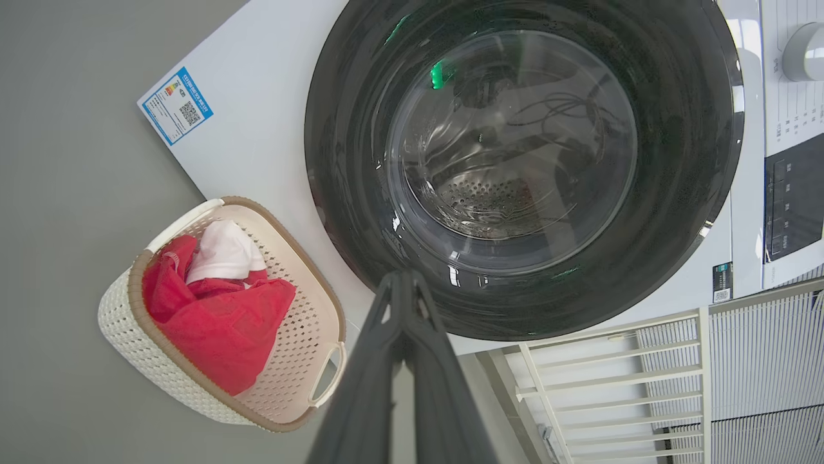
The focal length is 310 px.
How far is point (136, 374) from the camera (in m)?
0.34
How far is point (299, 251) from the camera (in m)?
0.47
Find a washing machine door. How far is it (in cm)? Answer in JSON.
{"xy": [514, 154], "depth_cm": 38.5}
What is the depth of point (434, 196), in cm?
43.4
